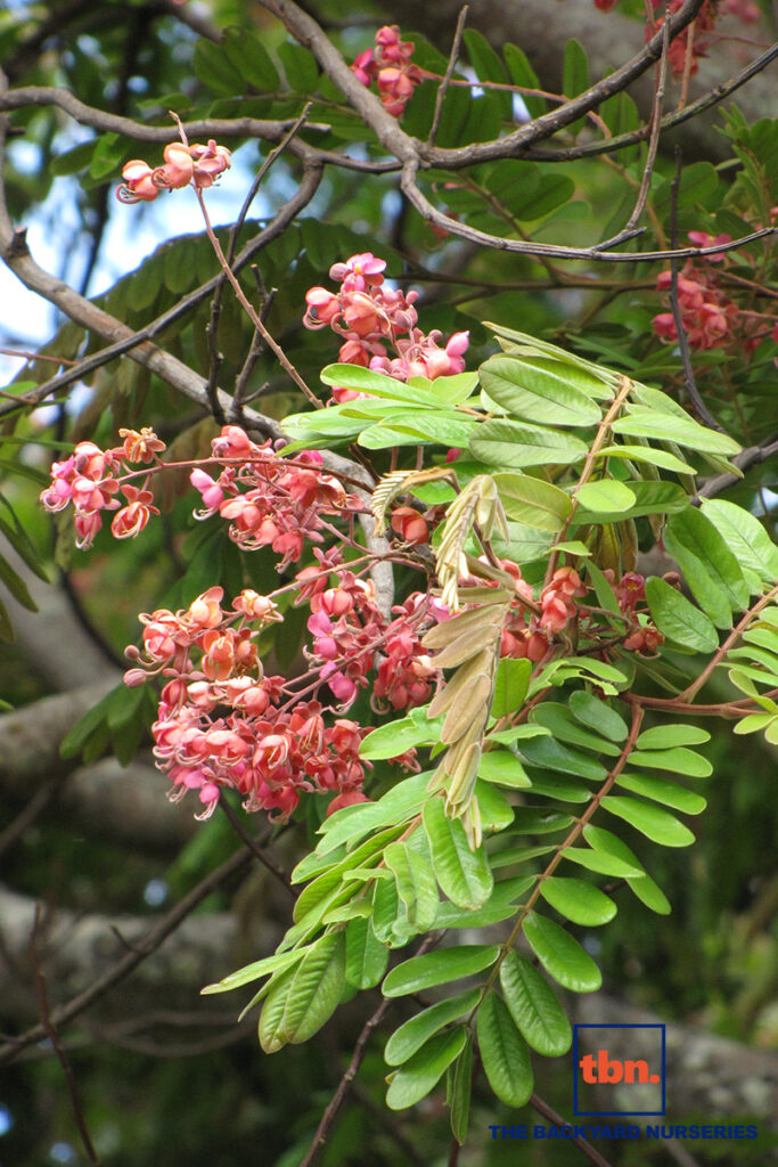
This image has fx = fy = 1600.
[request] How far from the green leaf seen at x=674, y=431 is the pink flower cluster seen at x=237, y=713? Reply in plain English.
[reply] A string stretched from the pink flower cluster seen at x=237, y=713 to the green leaf seen at x=674, y=431 would measure 209 mm.
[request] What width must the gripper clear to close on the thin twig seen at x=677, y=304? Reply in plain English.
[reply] The thin twig seen at x=677, y=304 is roughly 3 mm across.
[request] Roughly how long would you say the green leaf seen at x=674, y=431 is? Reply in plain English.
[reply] The estimate for the length of the green leaf seen at x=674, y=431 is 49 mm.
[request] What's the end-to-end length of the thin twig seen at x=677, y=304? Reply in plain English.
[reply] The span of the thin twig seen at x=677, y=304 along its longest direction is 137 mm.
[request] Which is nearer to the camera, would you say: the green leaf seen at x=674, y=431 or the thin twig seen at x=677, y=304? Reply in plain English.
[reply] Comparing the green leaf seen at x=674, y=431 and the thin twig seen at x=677, y=304, the smaller distance from the camera belongs to the green leaf.
